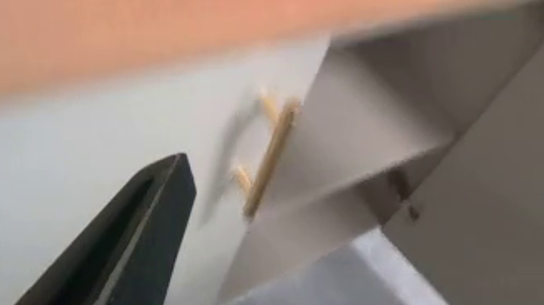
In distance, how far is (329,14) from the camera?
11.09 inches

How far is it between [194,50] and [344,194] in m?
0.82

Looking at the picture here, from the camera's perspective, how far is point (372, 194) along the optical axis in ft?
3.34

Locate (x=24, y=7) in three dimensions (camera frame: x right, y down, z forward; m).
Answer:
(-0.093, -0.055, 0.227)

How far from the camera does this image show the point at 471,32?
0.73 metres

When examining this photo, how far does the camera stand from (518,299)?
32.55 inches

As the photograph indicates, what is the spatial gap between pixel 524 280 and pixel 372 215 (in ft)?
1.03

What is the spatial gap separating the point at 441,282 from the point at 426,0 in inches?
29.52

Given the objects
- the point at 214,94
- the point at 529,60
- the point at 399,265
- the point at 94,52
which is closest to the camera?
the point at 94,52

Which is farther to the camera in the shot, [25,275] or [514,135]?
[514,135]

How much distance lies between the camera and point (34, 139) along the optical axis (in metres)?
0.26

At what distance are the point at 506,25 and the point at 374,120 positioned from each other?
22.1 cm

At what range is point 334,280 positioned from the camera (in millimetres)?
1062

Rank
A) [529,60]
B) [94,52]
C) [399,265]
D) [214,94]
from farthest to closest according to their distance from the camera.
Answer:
[399,265] > [529,60] > [214,94] > [94,52]

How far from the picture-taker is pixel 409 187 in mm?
922

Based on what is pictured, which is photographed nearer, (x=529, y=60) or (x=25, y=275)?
(x=25, y=275)

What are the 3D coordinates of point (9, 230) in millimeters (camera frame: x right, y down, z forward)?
(-139, 43, 310)

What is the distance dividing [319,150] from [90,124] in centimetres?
47.7

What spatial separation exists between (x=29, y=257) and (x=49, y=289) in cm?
28.3

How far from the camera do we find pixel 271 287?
1027 millimetres

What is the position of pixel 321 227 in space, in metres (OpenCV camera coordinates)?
(0.092, 0.138, 0.980)

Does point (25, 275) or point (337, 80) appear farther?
point (337, 80)

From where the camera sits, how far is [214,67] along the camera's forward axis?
291mm
